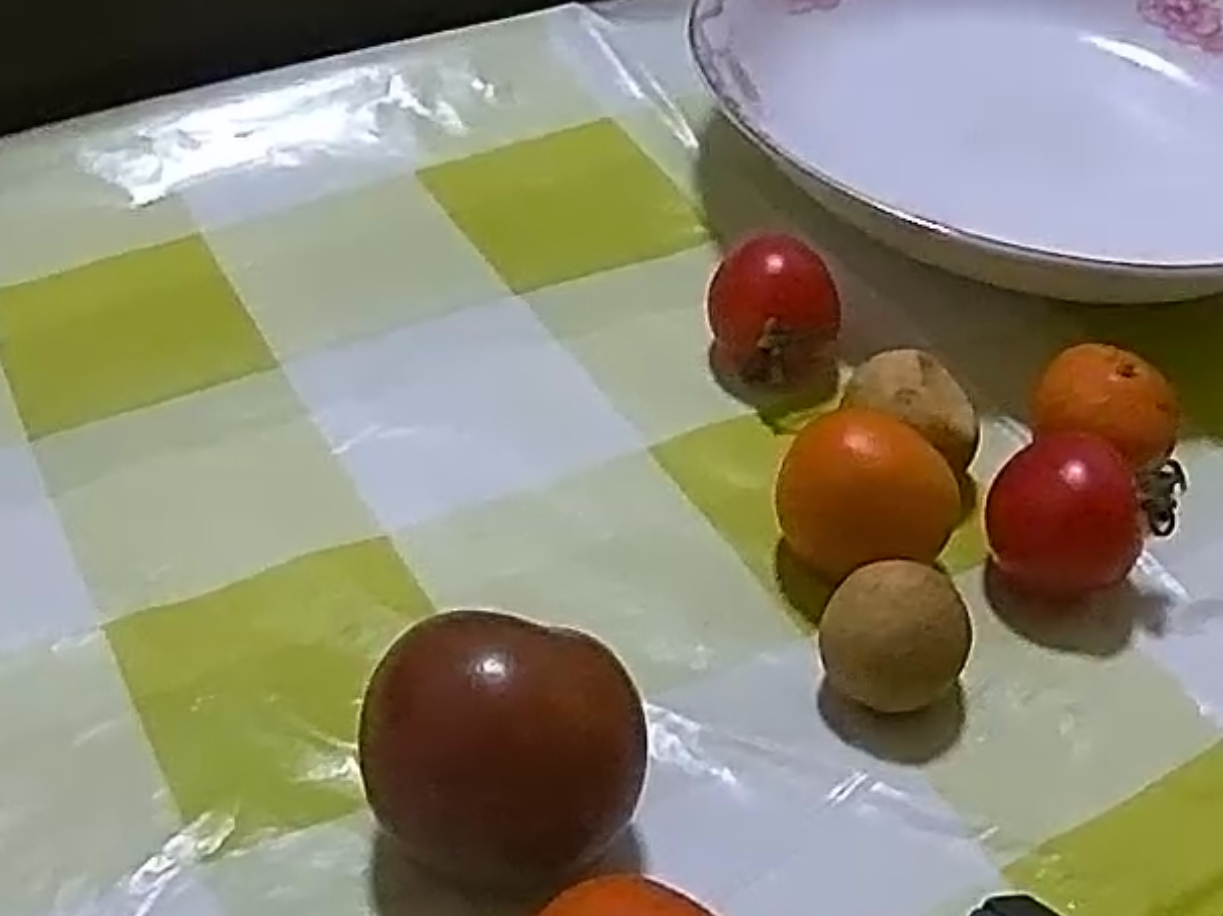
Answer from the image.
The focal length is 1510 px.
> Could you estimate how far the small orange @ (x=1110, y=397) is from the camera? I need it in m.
Its depth is about 0.274m.
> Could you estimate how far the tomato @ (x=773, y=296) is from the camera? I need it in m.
Its depth is about 0.303m.
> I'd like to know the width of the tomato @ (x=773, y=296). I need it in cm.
Looks like 2.9cm.
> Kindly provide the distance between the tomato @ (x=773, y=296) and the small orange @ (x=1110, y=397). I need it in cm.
Best guess: 7.2cm.
